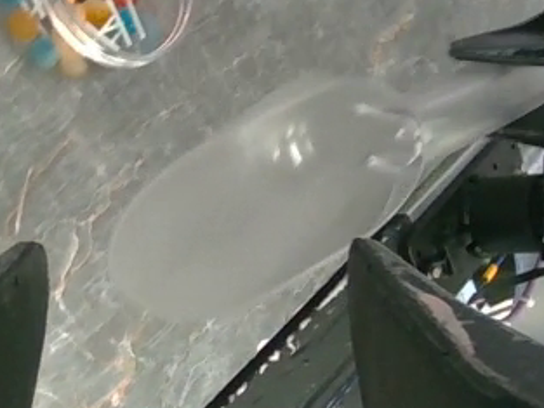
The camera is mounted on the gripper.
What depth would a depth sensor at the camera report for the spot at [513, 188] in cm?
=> The distance from the camera to the spot at [513, 188] is 59.8 cm.
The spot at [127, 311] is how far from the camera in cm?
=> The camera's distance to the spot at [127, 311] comes out to 40.1 cm.
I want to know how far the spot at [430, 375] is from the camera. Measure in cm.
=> The depth at the spot at [430, 375] is 9.4 cm.
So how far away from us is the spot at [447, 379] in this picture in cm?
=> From where the picture was taken, the spot at [447, 379] is about 8.7 cm away.
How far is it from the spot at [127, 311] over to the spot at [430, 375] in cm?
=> Straight-line distance, the spot at [127, 311] to the spot at [430, 375]: 32.4 cm.
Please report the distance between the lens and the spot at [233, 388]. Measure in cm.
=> The camera sees the spot at [233, 388] at a depth of 45.4 cm.
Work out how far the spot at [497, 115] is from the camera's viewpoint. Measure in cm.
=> The spot at [497, 115] appears at a camera distance of 29.1 cm.
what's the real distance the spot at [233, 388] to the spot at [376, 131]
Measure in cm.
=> Measured point to point, the spot at [233, 388] and the spot at [376, 131] are 24.0 cm apart.
